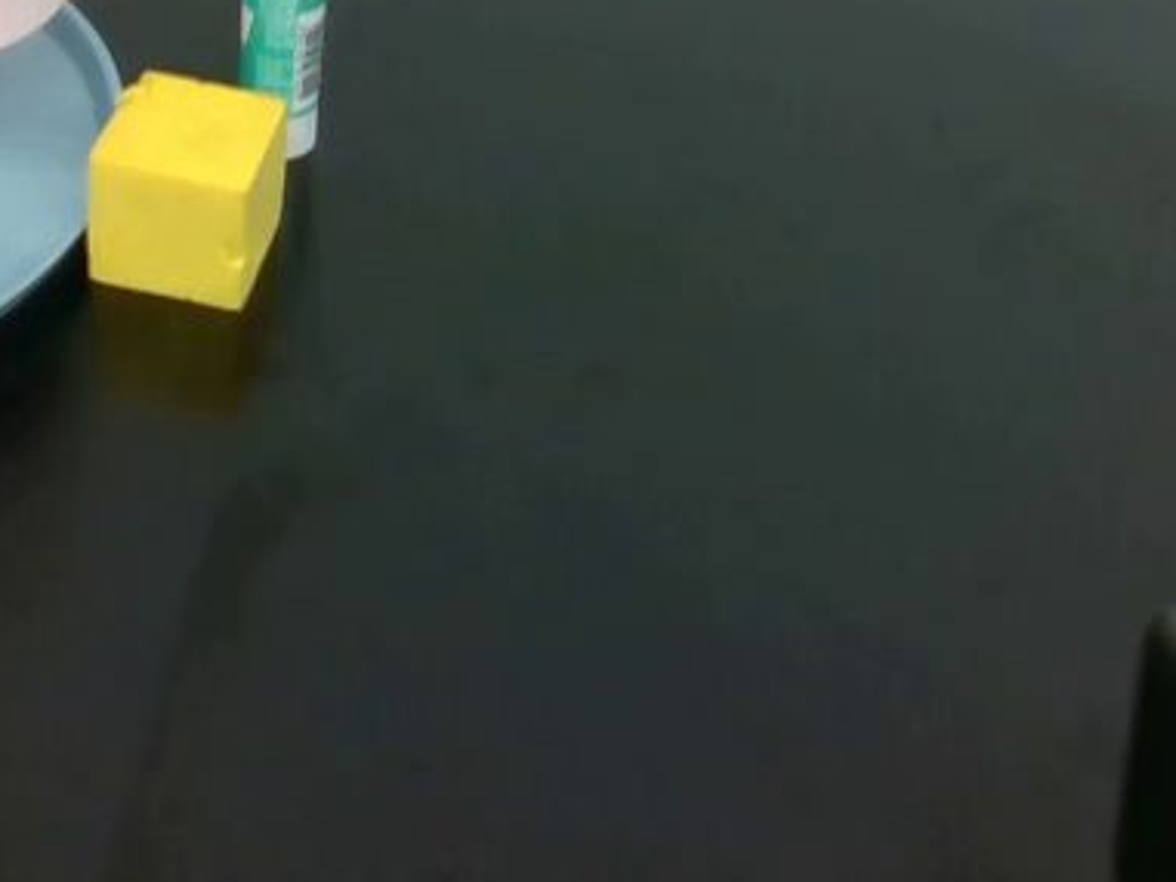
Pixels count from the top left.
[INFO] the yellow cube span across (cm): 4.1
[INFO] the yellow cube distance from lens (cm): 36.6
